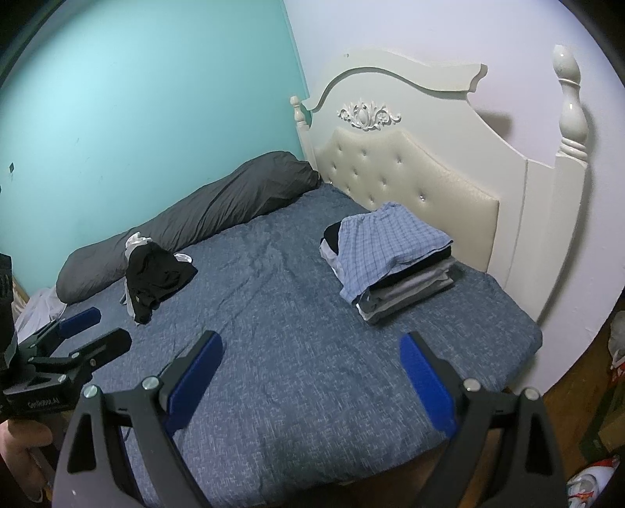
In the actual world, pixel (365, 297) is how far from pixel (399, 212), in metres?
roughly 0.268m
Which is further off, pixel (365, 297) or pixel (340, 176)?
pixel (340, 176)
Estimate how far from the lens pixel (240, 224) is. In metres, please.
roughly 1.192m
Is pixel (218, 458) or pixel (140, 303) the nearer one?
pixel (218, 458)
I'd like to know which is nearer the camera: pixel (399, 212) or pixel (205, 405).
pixel (205, 405)
